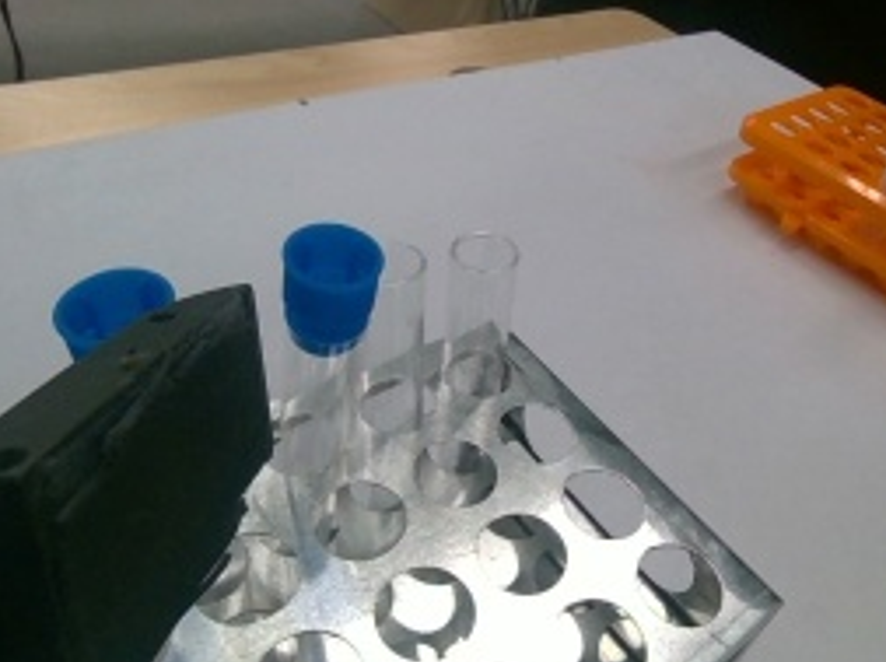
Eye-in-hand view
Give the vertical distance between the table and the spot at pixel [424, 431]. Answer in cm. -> 7.4 cm
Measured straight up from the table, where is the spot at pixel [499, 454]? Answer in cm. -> 7.3 cm
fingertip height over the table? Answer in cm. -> 13.7 cm
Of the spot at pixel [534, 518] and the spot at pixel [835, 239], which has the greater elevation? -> the spot at pixel [534, 518]
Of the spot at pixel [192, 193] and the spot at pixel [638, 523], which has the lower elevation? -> the spot at pixel [192, 193]
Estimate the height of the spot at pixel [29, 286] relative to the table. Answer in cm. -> 0.0 cm
